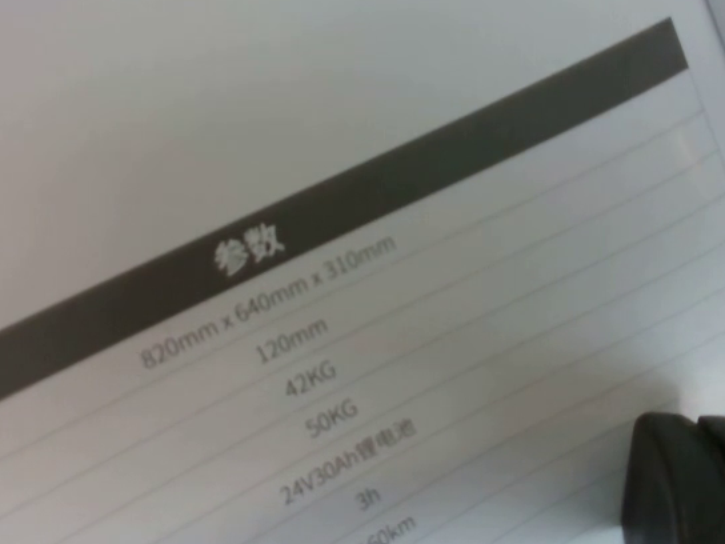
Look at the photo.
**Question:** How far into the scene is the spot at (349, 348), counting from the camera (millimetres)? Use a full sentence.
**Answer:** From the lens, the spot at (349, 348) is about 132 mm away.

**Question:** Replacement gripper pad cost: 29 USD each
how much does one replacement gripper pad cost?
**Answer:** 29 USD

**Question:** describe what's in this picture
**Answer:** A tilted close-up of a printed spec table with a dark header reading 参数 and rows such as 42KG, 50KG and 24V30Ah锂电池, with a black object at the lower right edge.

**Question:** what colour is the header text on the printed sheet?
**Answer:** The header text is white.

